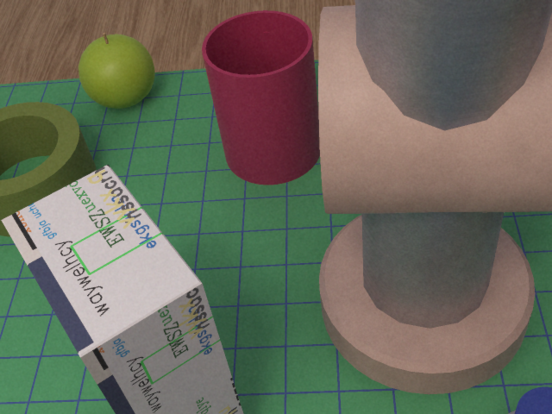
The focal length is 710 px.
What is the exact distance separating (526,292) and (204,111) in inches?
13.23

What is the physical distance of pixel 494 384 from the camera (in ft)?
1.464

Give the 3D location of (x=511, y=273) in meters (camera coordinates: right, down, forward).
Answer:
(0.153, 0.043, 0.458)

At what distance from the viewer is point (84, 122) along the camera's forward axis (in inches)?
26.04

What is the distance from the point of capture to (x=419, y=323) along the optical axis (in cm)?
43.6

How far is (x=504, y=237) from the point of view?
47.8cm

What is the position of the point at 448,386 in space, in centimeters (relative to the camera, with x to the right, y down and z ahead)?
(10.6, 11.1, 43.5)

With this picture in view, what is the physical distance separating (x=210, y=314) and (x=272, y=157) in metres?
0.244

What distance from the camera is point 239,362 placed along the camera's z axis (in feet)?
1.560

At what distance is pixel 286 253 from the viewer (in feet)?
1.749

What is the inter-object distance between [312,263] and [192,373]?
7.39 inches

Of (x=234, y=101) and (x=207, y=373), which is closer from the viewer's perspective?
(x=207, y=373)

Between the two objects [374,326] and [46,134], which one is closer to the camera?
[374,326]

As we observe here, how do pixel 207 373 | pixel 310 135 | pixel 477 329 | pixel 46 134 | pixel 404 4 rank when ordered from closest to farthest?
pixel 404 4 → pixel 207 373 → pixel 477 329 → pixel 310 135 → pixel 46 134

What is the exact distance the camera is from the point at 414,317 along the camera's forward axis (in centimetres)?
43.4

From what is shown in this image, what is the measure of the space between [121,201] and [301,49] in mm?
257

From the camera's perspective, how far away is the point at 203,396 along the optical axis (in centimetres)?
37.4
